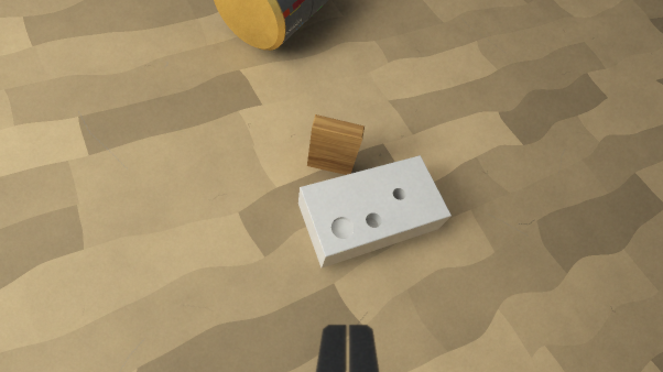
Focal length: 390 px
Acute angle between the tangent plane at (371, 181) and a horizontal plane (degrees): 0°
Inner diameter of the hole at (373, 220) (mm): 11 mm
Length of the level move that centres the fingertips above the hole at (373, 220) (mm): 98 mm
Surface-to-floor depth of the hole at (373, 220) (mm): 10 mm
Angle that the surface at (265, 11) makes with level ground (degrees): 89°
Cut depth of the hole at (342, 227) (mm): 4 mm
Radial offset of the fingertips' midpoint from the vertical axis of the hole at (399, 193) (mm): 126 mm
